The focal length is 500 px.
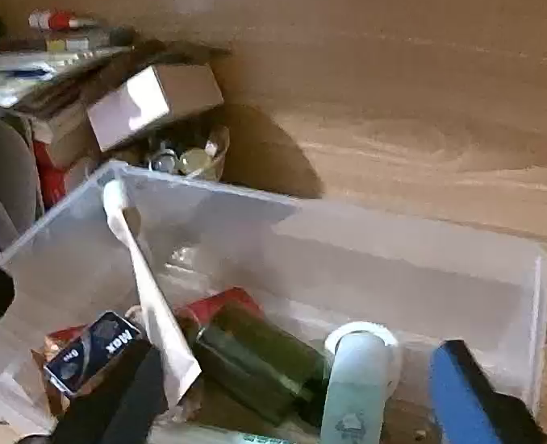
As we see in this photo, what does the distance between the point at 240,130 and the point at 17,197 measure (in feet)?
0.60

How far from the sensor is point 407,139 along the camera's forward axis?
329 millimetres

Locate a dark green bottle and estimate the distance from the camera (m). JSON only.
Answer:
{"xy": [258, 360], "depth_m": 0.212}

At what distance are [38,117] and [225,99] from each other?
14.3 centimetres

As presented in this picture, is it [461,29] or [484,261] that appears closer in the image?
[484,261]

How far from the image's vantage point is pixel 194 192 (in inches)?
11.01

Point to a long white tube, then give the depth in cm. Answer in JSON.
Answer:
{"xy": [152, 288], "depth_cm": 23.2}

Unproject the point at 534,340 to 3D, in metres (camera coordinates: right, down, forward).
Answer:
(0.100, 0.045, 0.169)

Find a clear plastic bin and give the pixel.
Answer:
(532, 327)

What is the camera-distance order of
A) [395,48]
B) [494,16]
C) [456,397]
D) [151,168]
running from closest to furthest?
[456,397] < [494,16] < [395,48] < [151,168]

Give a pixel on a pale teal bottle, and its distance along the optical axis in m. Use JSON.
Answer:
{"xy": [352, 408], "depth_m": 0.193}

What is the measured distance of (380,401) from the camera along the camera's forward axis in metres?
0.20

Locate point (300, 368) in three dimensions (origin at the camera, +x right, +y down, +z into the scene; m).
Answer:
(0.012, 0.064, 0.213)

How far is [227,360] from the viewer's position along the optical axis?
0.21 meters

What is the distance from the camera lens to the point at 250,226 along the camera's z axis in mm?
277

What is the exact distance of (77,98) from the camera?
34.3cm

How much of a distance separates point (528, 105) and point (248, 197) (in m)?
0.18

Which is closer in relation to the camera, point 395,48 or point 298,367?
point 298,367

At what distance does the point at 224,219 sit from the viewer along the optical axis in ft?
0.93

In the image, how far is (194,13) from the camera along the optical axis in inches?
13.59

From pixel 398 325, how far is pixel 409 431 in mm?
69
